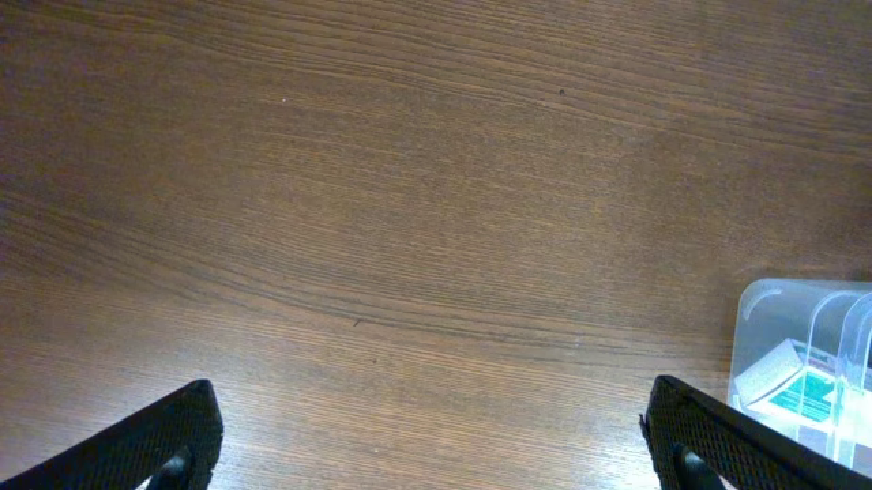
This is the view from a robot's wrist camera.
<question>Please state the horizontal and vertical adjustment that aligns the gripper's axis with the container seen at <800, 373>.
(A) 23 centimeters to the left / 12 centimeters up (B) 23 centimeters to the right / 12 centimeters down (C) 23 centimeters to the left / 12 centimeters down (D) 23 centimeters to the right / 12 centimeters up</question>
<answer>(B)</answer>
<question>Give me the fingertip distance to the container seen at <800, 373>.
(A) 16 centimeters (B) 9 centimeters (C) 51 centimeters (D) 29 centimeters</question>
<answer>(D)</answer>
